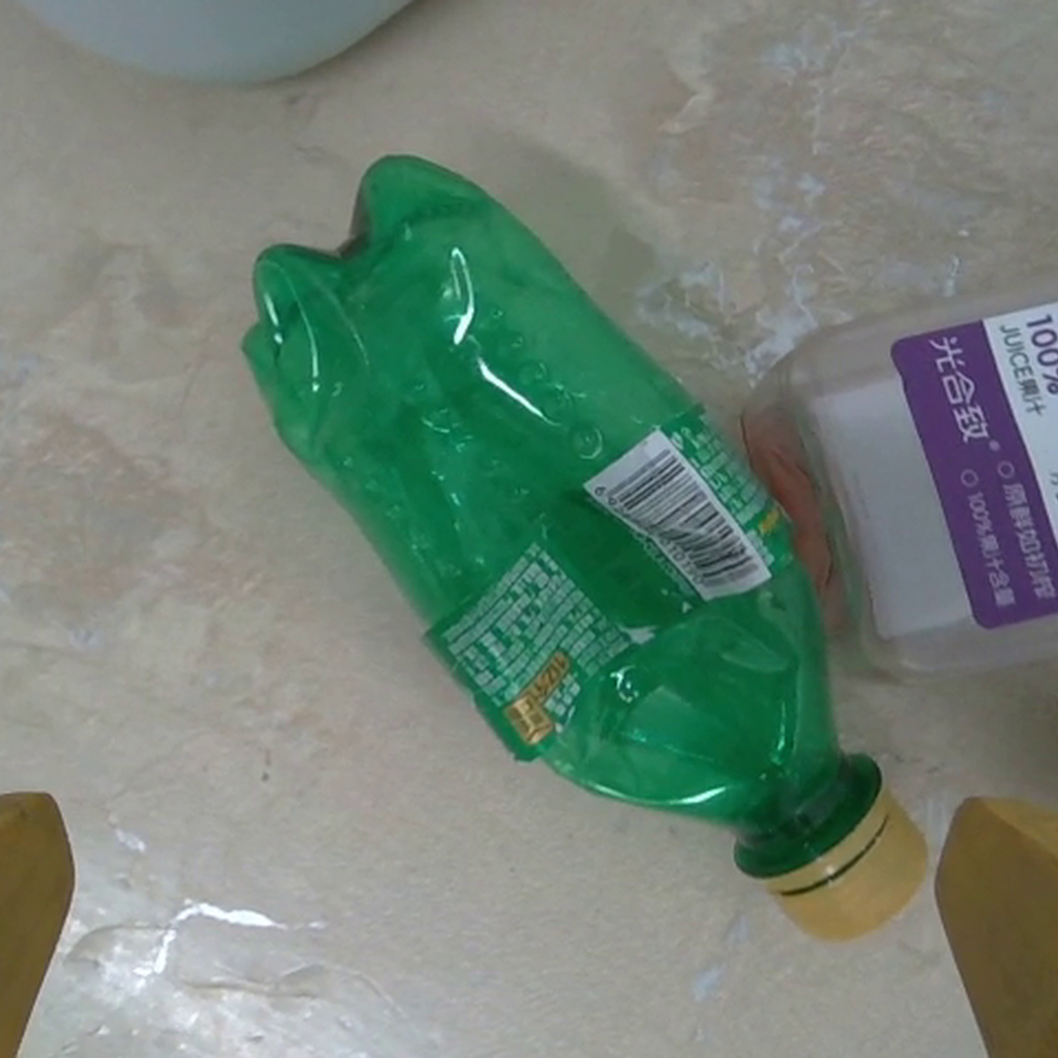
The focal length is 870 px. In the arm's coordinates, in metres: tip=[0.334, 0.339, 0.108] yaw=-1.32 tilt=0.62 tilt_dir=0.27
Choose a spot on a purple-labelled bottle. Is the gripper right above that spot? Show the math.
Purple-labelled bottle: at (1032, 474)
Going straight down, the gripper lands at: (510, 764)
Error right in the picture ≈ 0.089 m
Error up in the picture ≈ 0.050 m
Picture right, in the arm's axes = (cos(yaw), sin(yaw)) = (cos(-1.32), sin(-1.32)) = (0.248, -0.969)
Picture up, in the arm's axes = (-sin(yaw), cos(yaw)) = (0.969, 0.248)
Move = error right × picture right + error up × picture up = 0.089 × (0.248, -0.969) + 0.050 × (0.969, 0.248) = (0.071, -0.074) m
New position = tip + move = (0.334, 0.339) + (0.071, -0.074) = (0.405, 0.265) m
Length of the move = √(0.071² + (-0.074)²) = 0.103 m
Lined up (within 0.02 m)? 0.103 ≥ 0.02, so no
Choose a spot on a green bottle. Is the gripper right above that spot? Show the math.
Green bottle: at (525, 574)
Going straight down, the gripper lands at: (510, 764)
Error right in the picture ≈ 0.003 m
Error up in the picture ≈ 0.034 m
Picture right, in the arm's axes = (cos(yaw), sin(yaw)) = (cos(-1.32), sin(-1.32)) = (0.248, -0.969)
Picture up, in the arm's axes = (-sin(yaw), cos(yaw)) = (0.969, 0.248)
Move = error right × picture right + error up × picture up = 0.003 × (0.248, -0.969) + 0.034 × (0.969, 0.248) = (0.034, 0.006) m
New position = tip + move = (0.334, 0.339) + (0.034, 0.006) = (0.368, 0.345) m
Length of the move = √(0.034² + 0.006²) = 0.035 m
Lined up (within 0.02 m)? 0.035 ≥ 0.02, so no
